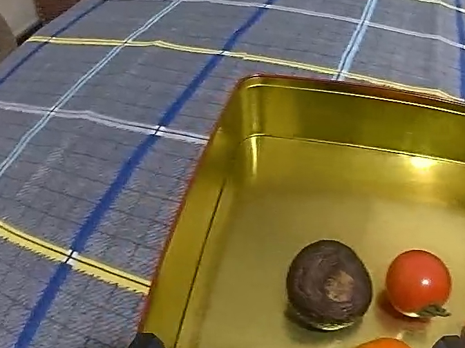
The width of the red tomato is 0.031 m.
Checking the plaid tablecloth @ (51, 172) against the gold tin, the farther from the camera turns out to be the plaid tablecloth.
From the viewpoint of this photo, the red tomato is 0.182 m away.
